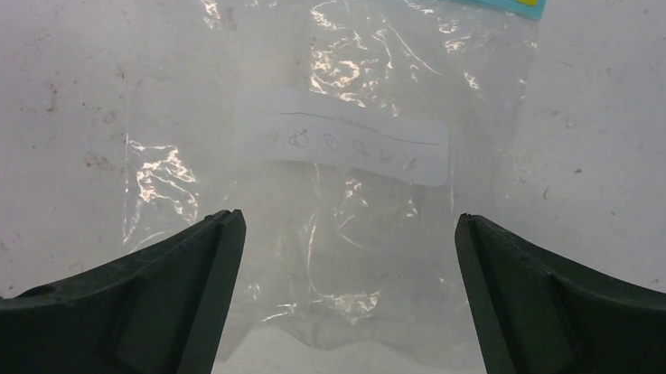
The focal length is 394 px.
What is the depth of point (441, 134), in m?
0.277
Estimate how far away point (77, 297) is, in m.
0.065
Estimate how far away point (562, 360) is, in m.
0.075
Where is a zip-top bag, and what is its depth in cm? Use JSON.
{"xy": [338, 135], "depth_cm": 27.3}
